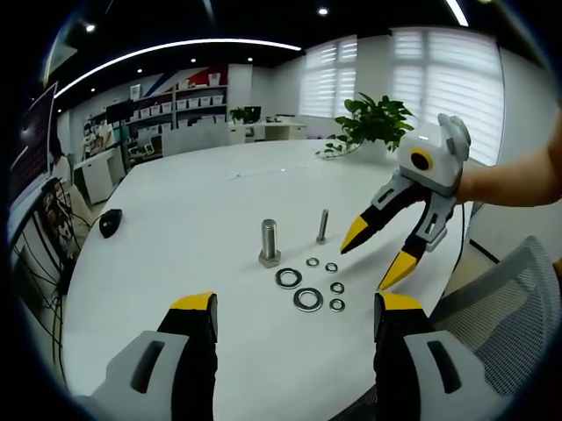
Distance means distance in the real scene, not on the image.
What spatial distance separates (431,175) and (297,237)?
23.0 centimetres

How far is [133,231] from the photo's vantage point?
286mm

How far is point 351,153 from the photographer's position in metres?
0.995

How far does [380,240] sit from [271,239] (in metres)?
0.208

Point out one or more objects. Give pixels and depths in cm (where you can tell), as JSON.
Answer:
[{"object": "large bolt", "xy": [268, 242], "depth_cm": 23.7}, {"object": "grey mesh chair", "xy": [517, 288]}]

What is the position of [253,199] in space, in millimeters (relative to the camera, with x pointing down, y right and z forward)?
(-36, -87, 430)

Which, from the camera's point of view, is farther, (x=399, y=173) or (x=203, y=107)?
(x=203, y=107)

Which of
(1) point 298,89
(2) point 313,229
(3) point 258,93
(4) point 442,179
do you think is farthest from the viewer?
(3) point 258,93

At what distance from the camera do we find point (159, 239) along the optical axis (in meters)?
0.279

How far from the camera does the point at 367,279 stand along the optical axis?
23.7 centimetres

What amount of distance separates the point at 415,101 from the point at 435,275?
2728 millimetres

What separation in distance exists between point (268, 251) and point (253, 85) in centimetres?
613.5

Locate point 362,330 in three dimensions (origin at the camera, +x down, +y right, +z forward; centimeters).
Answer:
(13.2, 8.2, 16.9)

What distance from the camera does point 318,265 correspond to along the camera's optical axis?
0.260 meters

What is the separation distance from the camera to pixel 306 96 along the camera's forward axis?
384.3cm

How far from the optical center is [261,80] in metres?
4.723

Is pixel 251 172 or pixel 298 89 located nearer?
pixel 251 172

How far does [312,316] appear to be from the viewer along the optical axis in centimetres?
18.8
